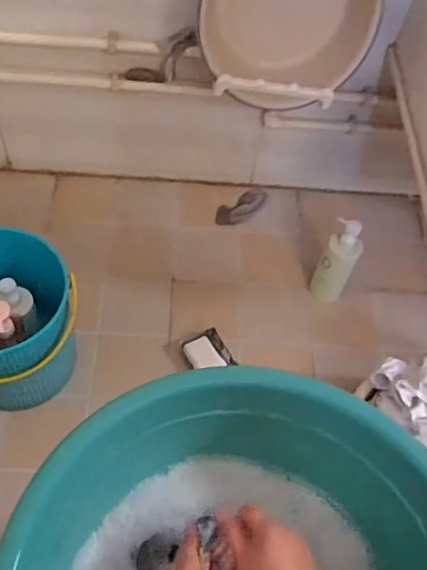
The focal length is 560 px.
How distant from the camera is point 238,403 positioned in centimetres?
56.7

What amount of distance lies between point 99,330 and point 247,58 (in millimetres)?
597

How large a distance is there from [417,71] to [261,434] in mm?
757

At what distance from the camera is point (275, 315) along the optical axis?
117.9 centimetres

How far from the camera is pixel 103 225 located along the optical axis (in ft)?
4.254

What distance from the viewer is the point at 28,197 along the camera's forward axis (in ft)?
4.302

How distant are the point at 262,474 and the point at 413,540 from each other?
0.567ft

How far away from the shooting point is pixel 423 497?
514 mm

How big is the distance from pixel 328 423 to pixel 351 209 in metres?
0.942

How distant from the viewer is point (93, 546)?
550mm

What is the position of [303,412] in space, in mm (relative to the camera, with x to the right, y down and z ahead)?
(89, 133, 561)

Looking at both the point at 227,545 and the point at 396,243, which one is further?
the point at 396,243

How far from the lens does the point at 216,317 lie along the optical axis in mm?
1201

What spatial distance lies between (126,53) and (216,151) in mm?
326

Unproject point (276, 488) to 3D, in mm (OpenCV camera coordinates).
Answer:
(71, 238, 627)

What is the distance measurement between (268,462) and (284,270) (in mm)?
667

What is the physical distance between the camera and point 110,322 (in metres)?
1.181

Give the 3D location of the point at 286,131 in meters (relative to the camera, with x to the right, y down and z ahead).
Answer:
(0.160, -0.338, 1.314)

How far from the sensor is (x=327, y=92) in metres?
0.995
